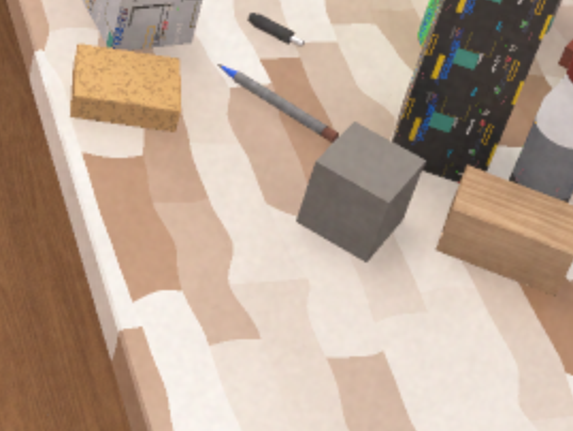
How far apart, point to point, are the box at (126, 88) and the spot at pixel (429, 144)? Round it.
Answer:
~0.21 meters
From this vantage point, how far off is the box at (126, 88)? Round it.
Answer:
~1.15 meters
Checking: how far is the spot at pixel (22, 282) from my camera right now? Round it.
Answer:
~1.93 meters
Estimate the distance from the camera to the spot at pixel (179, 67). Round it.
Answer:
~1.18 meters
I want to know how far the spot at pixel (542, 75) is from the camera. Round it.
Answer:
~1.31 meters
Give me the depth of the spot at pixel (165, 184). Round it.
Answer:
~1.12 meters
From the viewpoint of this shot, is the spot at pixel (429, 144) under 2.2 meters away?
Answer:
Yes
